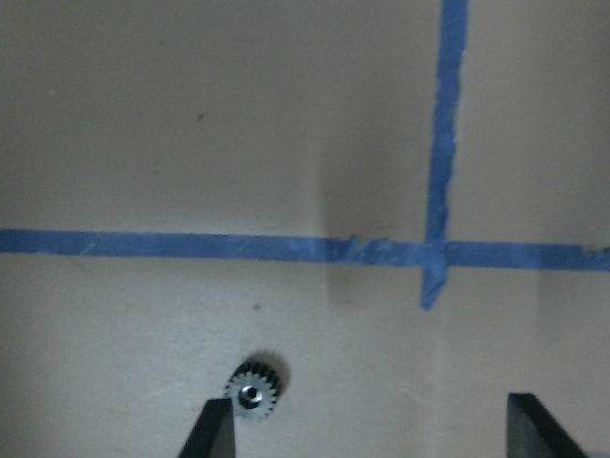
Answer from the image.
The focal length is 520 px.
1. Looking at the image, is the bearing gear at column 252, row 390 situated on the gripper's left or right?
left
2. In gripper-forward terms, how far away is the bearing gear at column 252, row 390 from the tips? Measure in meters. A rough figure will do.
0.05 m
